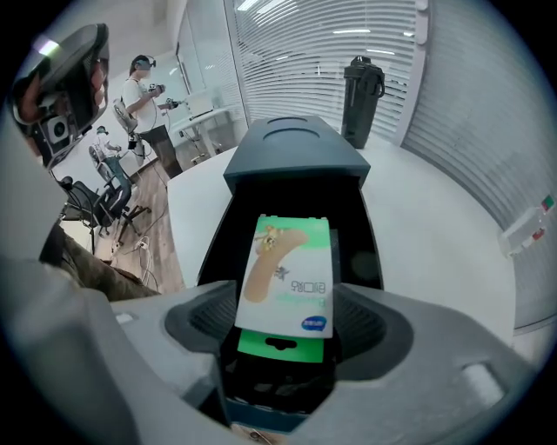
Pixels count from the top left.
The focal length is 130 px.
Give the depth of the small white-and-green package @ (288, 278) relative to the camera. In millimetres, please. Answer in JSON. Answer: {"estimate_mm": 103}
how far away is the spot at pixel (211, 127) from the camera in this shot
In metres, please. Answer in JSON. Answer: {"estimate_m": 1.862}
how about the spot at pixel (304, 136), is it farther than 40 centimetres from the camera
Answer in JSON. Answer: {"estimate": false}
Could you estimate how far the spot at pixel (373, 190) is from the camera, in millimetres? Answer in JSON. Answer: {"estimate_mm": 191}
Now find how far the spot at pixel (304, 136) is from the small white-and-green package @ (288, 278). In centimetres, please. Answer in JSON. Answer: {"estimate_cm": 18.1}
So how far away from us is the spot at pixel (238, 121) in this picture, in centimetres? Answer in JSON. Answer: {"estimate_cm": 111.4}
